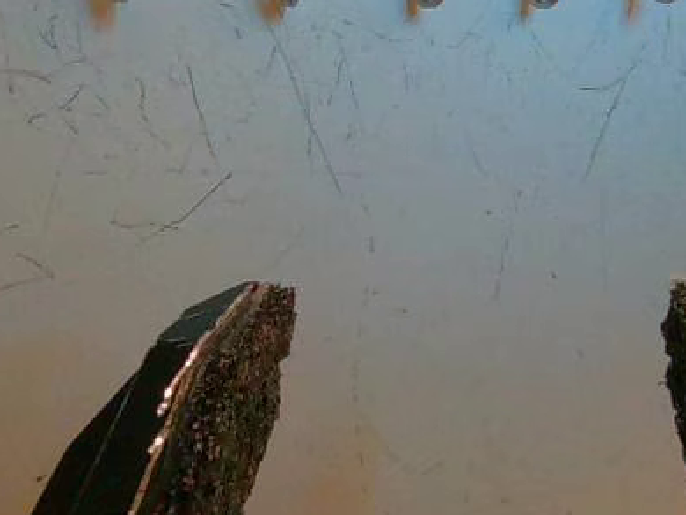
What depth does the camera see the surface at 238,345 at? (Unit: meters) 0.092 m
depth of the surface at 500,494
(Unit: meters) 0.286 m
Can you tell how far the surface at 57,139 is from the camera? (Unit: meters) 0.182 m
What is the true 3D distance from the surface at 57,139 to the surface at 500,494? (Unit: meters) 0.210 m
